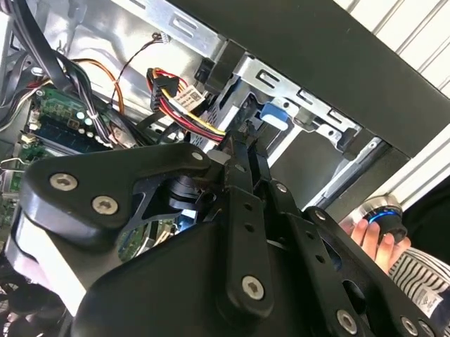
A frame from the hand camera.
more distant of the disk / the computer case = disk
the round button @ column 383, row 211 to the striped sleeve @ column 415, row 277 straight line (centimeters) = 42
the round button vs the striped sleeve closest = round button
the disk real width (centimeters) = 1
